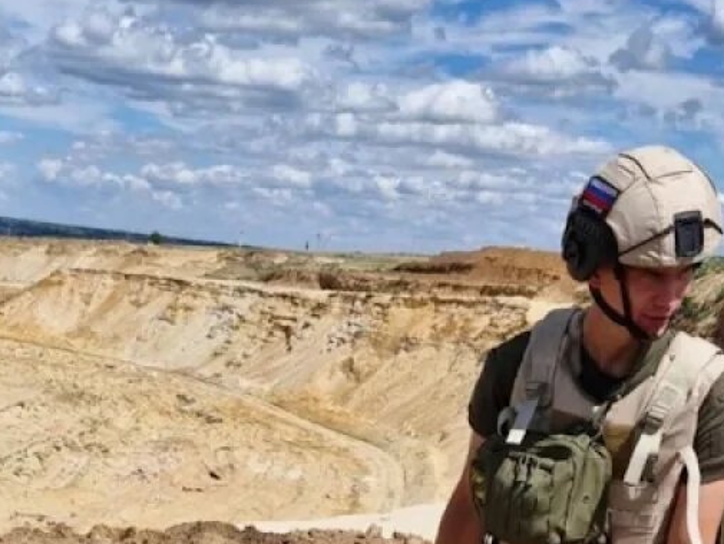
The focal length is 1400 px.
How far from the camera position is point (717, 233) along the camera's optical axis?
394 cm

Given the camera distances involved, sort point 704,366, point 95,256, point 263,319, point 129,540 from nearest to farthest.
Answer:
point 704,366, point 129,540, point 263,319, point 95,256

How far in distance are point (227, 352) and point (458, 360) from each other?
360 inches

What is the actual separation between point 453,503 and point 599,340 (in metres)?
0.72

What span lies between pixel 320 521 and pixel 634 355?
11.1 meters

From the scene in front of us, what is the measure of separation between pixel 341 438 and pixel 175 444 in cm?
395

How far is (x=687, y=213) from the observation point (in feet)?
12.6

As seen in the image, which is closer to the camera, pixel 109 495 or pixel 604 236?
pixel 604 236

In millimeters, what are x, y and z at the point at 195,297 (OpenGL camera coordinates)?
(-4657, -724, -38998)

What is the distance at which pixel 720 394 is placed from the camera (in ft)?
12.8

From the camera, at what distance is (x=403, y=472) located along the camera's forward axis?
21.6 metres

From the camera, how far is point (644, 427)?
12.6 ft

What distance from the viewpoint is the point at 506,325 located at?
28900 millimetres

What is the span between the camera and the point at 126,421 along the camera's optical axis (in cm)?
2239

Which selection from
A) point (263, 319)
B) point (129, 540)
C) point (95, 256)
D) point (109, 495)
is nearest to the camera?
point (129, 540)

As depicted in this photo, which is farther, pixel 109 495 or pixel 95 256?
pixel 95 256

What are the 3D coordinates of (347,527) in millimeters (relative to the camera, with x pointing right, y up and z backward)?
(-141, -2549, -13831)

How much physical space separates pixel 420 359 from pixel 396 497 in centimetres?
880

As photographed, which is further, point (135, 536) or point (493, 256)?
point (493, 256)

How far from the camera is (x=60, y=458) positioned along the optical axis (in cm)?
2030

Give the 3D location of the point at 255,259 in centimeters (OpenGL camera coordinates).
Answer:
(-440, 52, -5789)

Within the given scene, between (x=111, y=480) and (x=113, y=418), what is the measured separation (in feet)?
9.54

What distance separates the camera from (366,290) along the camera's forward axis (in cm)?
3582
